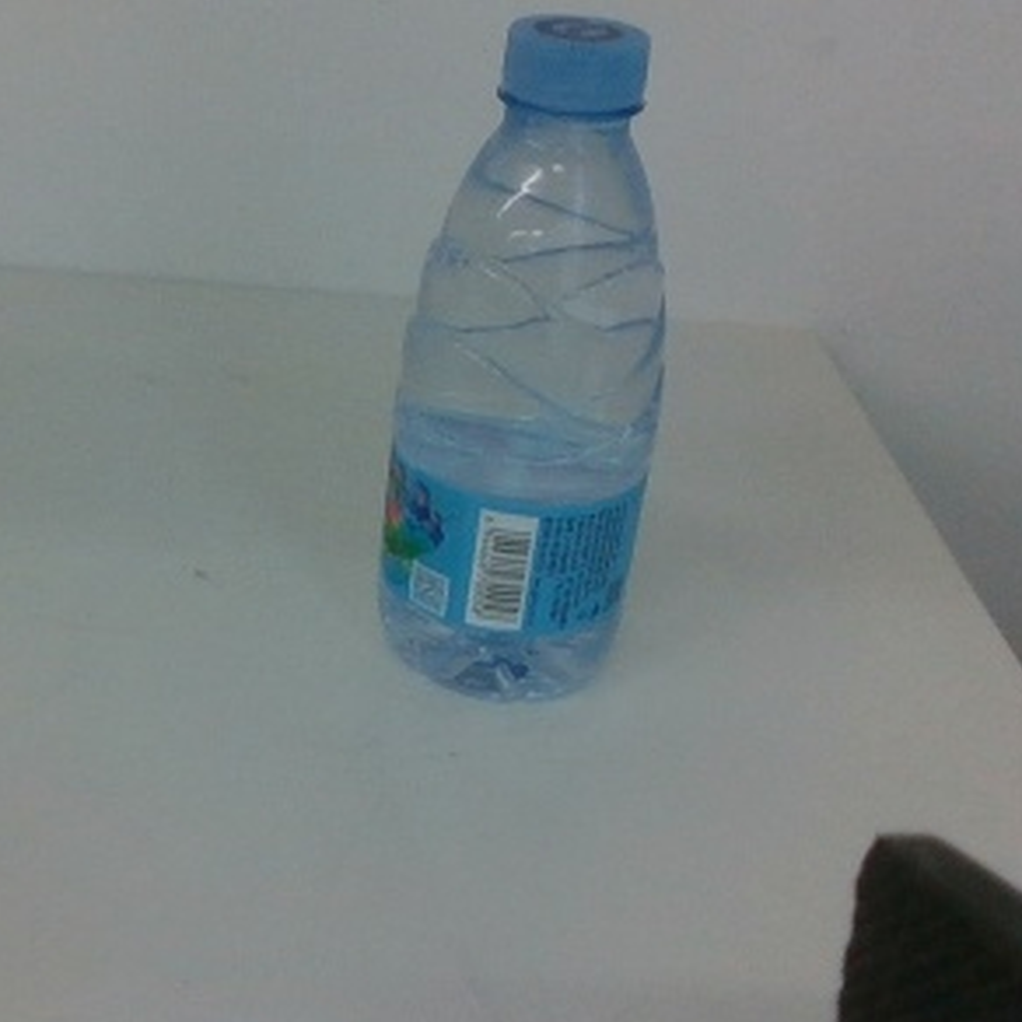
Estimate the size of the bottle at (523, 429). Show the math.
Physical size: about 16.9 cm
Edge pixels: (488, 698), (578, 18)
Size in pixels = sqrt((578 - 488)^2 + (698 - 18)^2) = 686 px
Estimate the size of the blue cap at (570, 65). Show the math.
Physical size: about 3.2 cm
Edge pixels: (504, 60), (647, 72)
Size in pixels = sqrt((647 - 504)^2 + (72 - 60)^2) = 144 px
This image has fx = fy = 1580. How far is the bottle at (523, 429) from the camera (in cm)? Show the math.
Distance = focal length * physical size / size in pixels = 1580 * 16.9 / 686 = 38.9 cm
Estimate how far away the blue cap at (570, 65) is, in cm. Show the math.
Distance = focal length * physical size / size in pixels = 1580 * 3.2 / 144 = 35.1 cm
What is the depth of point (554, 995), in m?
0.33
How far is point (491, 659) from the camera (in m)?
0.41
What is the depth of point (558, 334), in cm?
36.7
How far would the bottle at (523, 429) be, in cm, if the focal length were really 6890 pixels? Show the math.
Distance = focal length * physical size / size in pixels = 6890 * 16.9 / 686 = 169.7 cm
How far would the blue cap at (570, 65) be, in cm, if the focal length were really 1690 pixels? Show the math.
Distance = focal length * physical size / size in pixels = 1690 * 3.2 / 144 = 37.6 cm
